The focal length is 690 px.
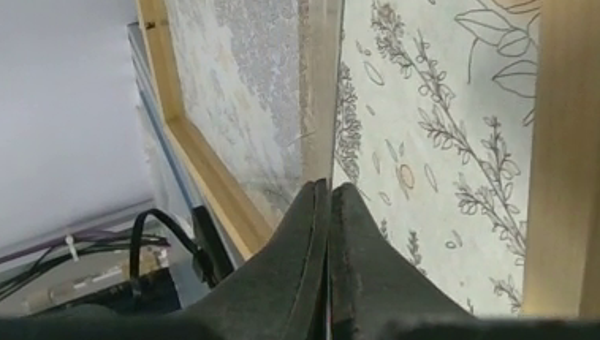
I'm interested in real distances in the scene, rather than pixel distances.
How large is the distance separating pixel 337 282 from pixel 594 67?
5.2 cm

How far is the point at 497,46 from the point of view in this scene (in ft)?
0.473

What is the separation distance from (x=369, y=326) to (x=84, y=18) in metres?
0.613

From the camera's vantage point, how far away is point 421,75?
178 millimetres

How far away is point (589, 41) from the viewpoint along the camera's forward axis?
0.101m

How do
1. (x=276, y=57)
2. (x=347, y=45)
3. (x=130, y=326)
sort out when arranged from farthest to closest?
(x=276, y=57) > (x=347, y=45) > (x=130, y=326)

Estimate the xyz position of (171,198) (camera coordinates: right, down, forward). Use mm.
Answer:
(-126, 27, 693)

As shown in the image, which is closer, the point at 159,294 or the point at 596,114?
the point at 596,114

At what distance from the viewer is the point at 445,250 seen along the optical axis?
197mm

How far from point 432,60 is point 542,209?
0.187 feet

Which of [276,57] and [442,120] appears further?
[276,57]

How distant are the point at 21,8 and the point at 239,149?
1.062ft

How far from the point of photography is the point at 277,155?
0.323 meters

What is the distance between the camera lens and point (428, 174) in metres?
0.191

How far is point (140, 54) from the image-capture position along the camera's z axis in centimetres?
64.7

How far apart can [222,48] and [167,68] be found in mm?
135

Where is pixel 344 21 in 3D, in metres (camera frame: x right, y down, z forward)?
(0.014, -0.046, 0.210)

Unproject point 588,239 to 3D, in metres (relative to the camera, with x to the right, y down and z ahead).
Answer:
(0.050, 0.012, 0.117)

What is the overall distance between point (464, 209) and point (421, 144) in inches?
0.88

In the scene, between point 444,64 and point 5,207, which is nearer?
point 444,64

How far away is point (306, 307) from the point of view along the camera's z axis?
8.2 cm

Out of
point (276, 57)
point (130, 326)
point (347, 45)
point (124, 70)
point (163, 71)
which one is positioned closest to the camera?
point (130, 326)

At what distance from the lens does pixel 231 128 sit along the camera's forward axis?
0.384 m
